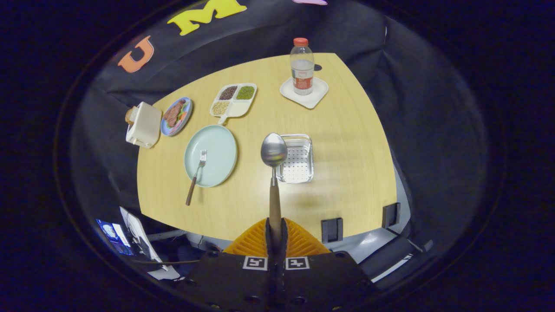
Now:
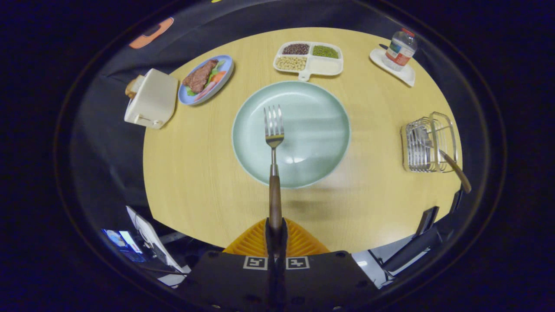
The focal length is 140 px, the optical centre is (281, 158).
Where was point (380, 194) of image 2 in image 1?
[261, 198]
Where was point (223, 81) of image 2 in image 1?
[183, 122]
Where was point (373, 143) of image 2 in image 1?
[256, 162]
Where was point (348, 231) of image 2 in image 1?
[243, 221]
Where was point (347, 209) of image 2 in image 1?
[239, 205]
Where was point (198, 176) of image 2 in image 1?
[170, 180]
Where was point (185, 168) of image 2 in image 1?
[164, 176]
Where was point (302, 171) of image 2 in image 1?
[213, 179]
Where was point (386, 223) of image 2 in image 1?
hidden
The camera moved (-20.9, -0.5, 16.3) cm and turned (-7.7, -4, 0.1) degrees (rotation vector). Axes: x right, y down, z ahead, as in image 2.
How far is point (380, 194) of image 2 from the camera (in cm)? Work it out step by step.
Same point in image 1: (261, 198)
Lens distortion: too large to triangulate
Estimated depth ≈ 20.1 cm
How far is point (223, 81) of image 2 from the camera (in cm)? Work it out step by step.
Same point in image 1: (183, 122)
Lens distortion: too large to triangulate
Estimated depth ≈ 26.6 cm
